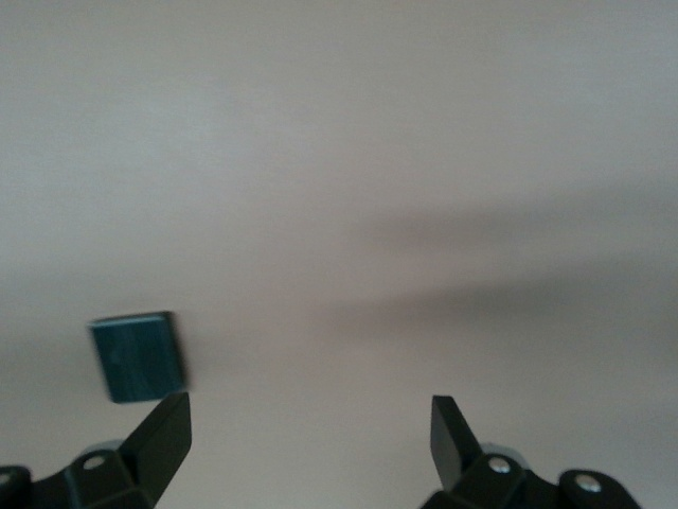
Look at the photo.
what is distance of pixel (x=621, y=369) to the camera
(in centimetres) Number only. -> 37.7
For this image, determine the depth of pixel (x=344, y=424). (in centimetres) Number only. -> 40.1
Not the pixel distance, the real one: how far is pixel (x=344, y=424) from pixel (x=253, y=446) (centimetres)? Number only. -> 9.6
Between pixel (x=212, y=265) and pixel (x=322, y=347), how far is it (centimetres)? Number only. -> 12.6
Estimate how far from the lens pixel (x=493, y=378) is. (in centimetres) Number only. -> 38.4
